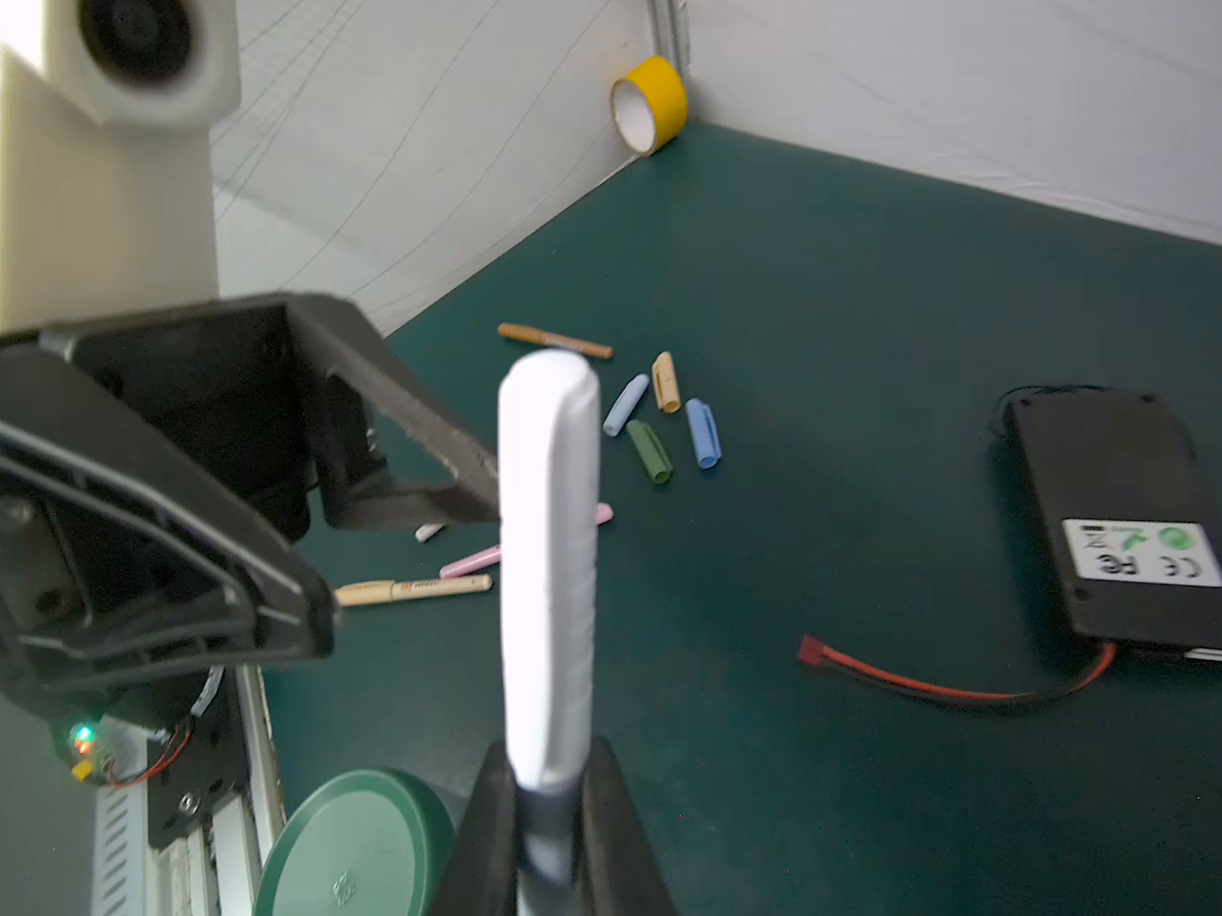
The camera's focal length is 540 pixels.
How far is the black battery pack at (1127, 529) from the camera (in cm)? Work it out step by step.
Physical size: about 14.1 cm
Opposite edges: (1069, 390), (1181, 657)
Size in the image = sqrt((1181 - 1069)^2 + (657 - 390)^2) = 290 px
Depth = focal length * physical size / size in the image = 540 * 14.1 / 290 = 26.3 cm
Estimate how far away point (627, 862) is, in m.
0.066
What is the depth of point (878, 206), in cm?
50.5
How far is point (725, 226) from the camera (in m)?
0.566
